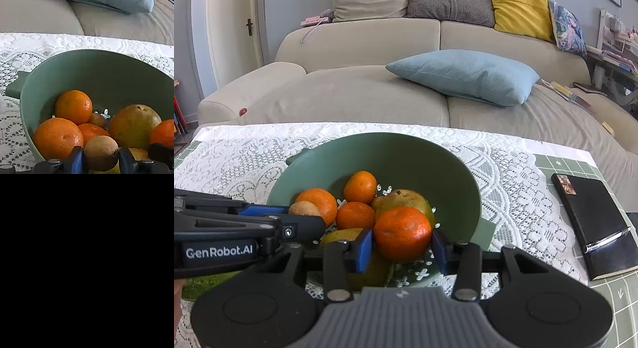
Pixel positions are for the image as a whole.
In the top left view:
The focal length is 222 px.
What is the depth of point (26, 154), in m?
0.229
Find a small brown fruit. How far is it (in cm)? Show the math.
Location: (101, 153)
Opposite edges: (101, 135), (101, 171)
Apparent size = 171 - 135 = 36 px
Real size ≈ 2.5 cm
Depth = focal length × real size / apparent size = 222 × 2.5 / 36 = 15.4 cm
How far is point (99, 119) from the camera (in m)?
0.265
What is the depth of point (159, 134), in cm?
19.6
